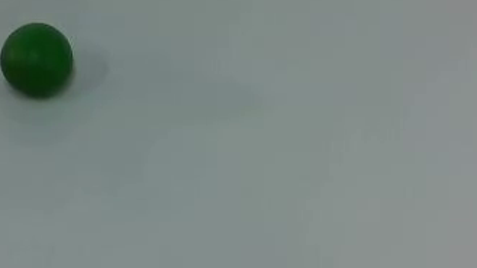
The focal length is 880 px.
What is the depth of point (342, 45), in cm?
57.0
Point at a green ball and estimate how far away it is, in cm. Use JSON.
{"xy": [35, 61], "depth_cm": 52.6}
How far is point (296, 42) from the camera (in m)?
0.574
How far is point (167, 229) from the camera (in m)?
0.480
